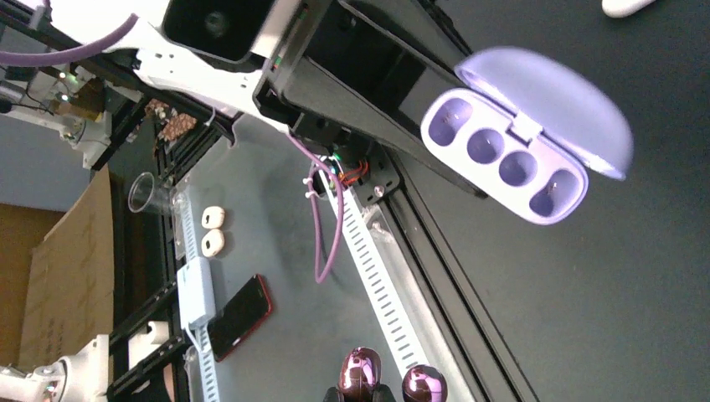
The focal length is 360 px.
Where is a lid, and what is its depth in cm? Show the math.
Location: (523, 79)
Edge pixels: (481, 52), (632, 153)
Size in pixels = sqrt((632 - 481)**2 + (153 - 52)**2) = 182 px
Real size ~ 5.3 cm
Depth = focal length * real size / size in pixels = 360 * 5.3 / 182 = 10.5 cm
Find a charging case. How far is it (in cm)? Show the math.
Location: (546, 116)
Edge pixels: (489, 194), (576, 73)
Size in pixels = sqrt((576 - 489)**2 + (194 - 73)**2) = 149 px
Real size ~ 4.7 cm
Depth = focal length * real size / size in pixels = 360 * 4.7 / 149 = 11.4 cm
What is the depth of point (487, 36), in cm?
49.4
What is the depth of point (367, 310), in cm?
48.2
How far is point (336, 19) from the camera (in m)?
0.148
